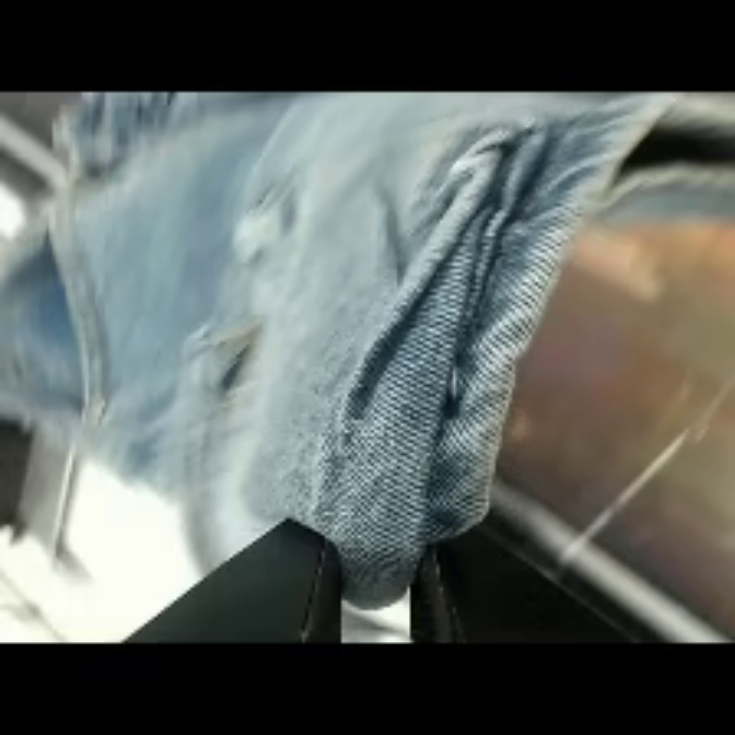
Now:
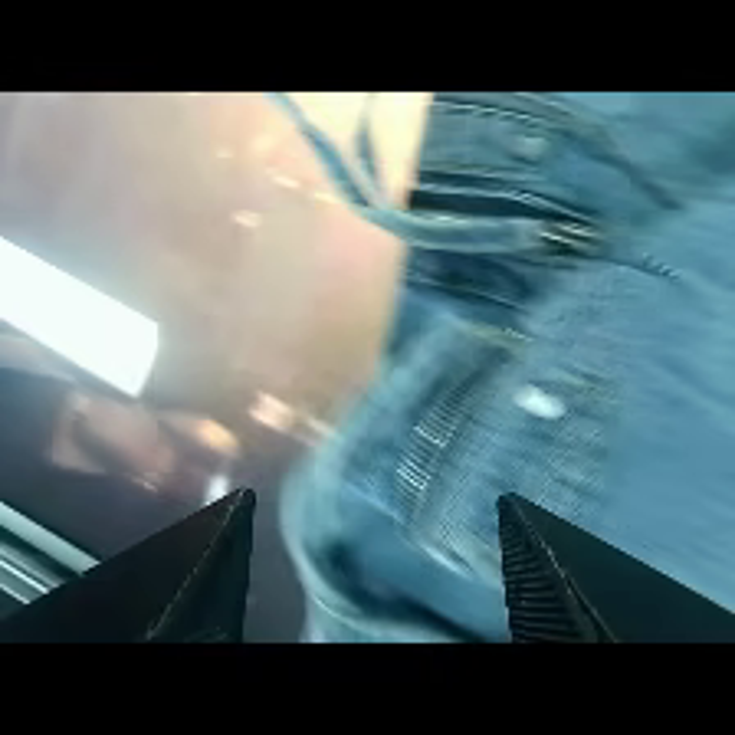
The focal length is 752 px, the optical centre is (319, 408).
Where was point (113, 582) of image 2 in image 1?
on the gripper
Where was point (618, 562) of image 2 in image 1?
on the gripper
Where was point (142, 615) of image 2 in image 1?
on the gripper
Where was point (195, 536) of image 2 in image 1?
on the gripper
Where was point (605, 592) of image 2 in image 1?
on the gripper
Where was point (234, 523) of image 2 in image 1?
on the gripper
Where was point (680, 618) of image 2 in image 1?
on the gripper
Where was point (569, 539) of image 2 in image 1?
on the gripper
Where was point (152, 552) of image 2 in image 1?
on the gripper
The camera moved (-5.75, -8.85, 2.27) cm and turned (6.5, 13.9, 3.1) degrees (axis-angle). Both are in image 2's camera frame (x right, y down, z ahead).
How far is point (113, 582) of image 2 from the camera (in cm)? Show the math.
In image 1: it moves with the camera, so can't triangulate
Depth by eye ≈ 12.1 cm
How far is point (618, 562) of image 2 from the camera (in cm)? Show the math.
In image 1: it moves with the camera, so can't triangulate
Depth by eye ≈ 13.1 cm
